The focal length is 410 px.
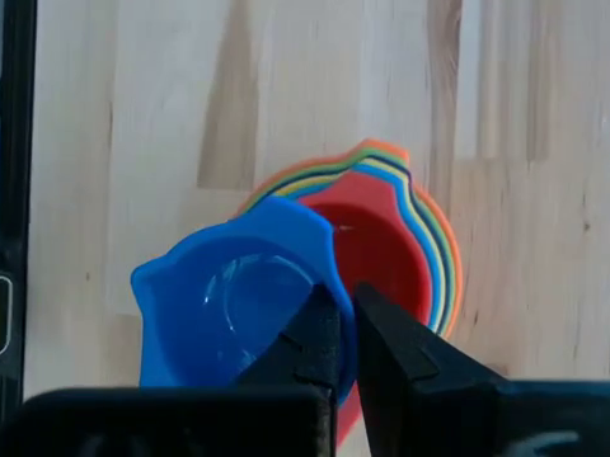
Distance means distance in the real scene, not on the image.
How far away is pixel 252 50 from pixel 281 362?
0.182 metres

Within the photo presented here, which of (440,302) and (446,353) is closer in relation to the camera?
(446,353)

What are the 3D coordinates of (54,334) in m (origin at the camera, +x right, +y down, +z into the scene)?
(-0.142, 0.060, 0.232)

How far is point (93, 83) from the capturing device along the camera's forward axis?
8.88 inches

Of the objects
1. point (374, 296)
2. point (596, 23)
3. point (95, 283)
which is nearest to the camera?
point (374, 296)

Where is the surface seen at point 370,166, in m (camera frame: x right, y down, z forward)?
(0.021, -0.019, 0.130)

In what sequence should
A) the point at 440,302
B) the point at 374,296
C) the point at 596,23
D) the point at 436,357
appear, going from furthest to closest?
the point at 596,23 > the point at 440,302 > the point at 374,296 > the point at 436,357

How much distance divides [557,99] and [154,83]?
0.641 feet

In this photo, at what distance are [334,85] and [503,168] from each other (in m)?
0.087

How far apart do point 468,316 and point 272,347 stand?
0.144m

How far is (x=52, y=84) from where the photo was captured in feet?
0.758

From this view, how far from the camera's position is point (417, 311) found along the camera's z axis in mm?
123

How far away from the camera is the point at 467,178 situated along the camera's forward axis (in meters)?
0.187

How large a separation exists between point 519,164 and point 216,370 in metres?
0.155

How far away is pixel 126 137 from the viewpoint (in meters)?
0.222

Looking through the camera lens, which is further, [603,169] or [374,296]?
[603,169]

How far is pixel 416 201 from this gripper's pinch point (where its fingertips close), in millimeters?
44

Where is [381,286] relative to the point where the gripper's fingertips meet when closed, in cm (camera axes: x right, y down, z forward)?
(1.3, -0.1, 1.9)

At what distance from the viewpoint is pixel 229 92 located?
8.26 inches

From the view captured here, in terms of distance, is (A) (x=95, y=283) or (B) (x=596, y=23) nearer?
(B) (x=596, y=23)

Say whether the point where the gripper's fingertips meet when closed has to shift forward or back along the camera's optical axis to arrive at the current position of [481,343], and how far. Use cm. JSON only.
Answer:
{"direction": "forward", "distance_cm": 7.7}

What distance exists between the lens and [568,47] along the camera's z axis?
0.178 meters

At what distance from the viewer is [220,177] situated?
0.693 feet

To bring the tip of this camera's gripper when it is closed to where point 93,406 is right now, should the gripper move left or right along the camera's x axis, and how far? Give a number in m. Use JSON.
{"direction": "left", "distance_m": 0.029}

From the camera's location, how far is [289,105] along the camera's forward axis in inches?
8.01

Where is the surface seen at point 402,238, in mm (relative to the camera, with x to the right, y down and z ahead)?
(29, 3, 125)

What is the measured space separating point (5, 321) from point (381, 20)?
0.249 meters
